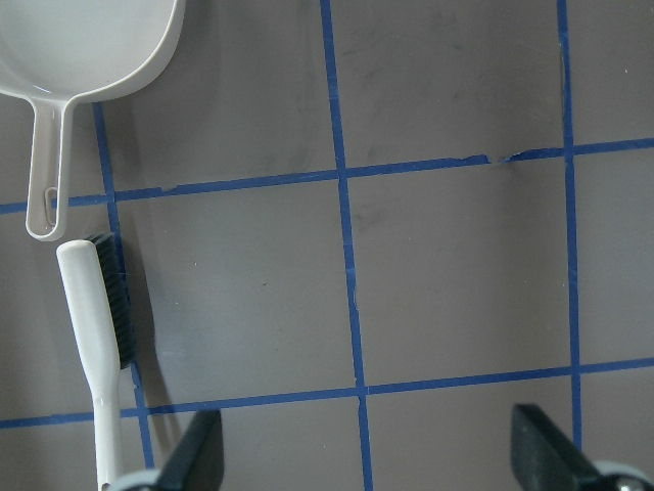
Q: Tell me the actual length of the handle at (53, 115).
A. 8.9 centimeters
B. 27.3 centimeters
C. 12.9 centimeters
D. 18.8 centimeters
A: C.
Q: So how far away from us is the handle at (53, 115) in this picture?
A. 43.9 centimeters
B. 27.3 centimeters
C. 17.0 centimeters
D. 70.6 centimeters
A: A.
